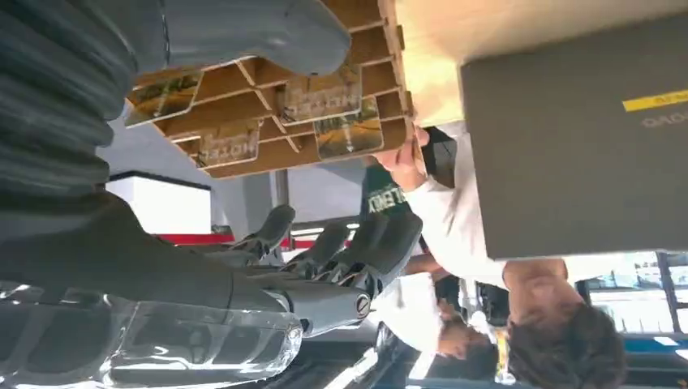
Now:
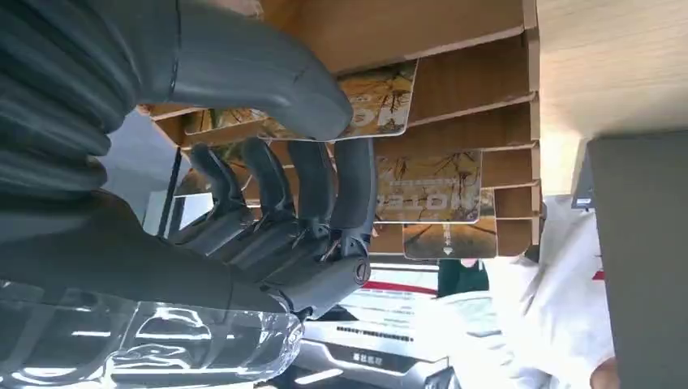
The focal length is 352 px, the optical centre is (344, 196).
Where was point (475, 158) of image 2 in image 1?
[356, 71]
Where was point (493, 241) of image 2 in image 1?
[379, 136]
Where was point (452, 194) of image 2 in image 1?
[342, 96]
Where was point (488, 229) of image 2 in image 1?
[374, 127]
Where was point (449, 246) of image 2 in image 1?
[350, 145]
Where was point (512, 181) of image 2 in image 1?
[384, 88]
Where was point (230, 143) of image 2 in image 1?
[162, 82]
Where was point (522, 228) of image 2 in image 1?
[399, 125]
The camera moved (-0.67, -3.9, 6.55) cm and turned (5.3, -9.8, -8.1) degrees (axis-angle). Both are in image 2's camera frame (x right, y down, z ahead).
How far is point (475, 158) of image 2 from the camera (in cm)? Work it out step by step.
In image 1: (356, 71)
Lens distortion: small
Without the rotation = (356, 71) rotated by (-5.3, 9.8, 8.1) degrees = (431, 111)
Disparity in y = 111 - 158 = -47 px
Pixels from centre = 111 - 196 = -85 px
Depth = (focal length · move down - pixels from centre · move ahead) / disparity = (352 · (-3.9) - (-85) · 6.55) / (-47) = (-1372.8 - (-556.75)) / (-47) = -816.05 / (-47) = 17.4 cm
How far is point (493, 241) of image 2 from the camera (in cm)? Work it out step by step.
In image 1: (379, 136)
Lens distortion: small
Without the rotation = (379, 136) rotated by (-5.3, 9.8, 8.1) degrees = (447, 178)
Disparity in y = 178 - 241 = -63 px
Pixels from centre = 178 - 196 = -18 px
Depth = (focal length · move down - pixels from centre · move ahead) / disparity = (352 · (-3.9) - (-18) · 6.55) / (-63) = (-1372.8 - (-117.9)) / (-63) = -1254.9 / (-63) = 19.9 cm
